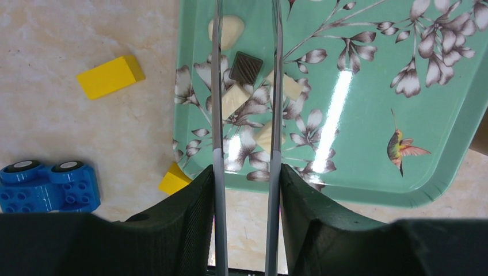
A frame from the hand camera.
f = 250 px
Prompt: Does the dark square chocolate near (246, 67) sit sideways between the yellow block near (119, 73) and the image's right edge?
Response: Yes

Prompt: A tray lid slides in from the camera's right side. Which is hidden last: the yellow block near (119, 73) or the dark square chocolate near (246, 67)?
Response: The yellow block

